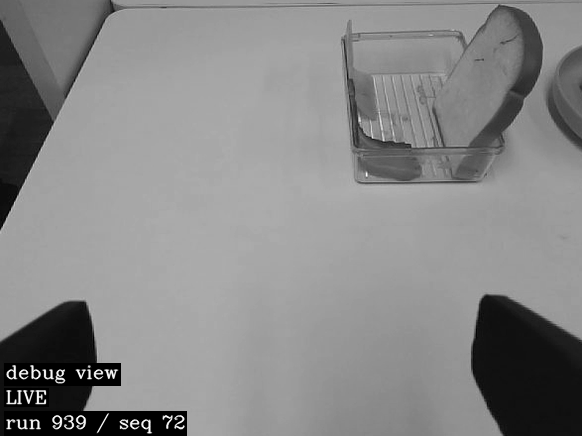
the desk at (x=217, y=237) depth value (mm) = 435
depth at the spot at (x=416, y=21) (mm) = 649
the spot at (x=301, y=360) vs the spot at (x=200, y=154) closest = spot at (x=301, y=360)
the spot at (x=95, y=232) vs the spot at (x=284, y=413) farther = spot at (x=95, y=232)
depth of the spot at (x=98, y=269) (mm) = 416
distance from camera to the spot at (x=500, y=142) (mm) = 434
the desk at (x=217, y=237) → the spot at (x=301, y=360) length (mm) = 134
